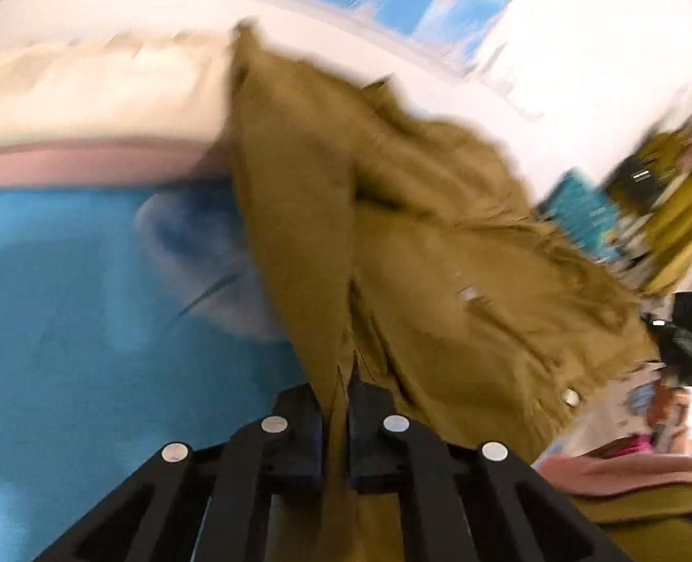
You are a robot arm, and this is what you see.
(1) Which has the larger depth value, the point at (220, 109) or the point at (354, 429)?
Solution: The point at (220, 109)
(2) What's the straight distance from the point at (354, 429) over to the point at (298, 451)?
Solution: 0.6 inches
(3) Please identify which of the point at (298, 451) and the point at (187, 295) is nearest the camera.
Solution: The point at (298, 451)
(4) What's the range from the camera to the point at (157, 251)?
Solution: 6.9 inches
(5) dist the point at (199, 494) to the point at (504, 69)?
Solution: 28.7 inches
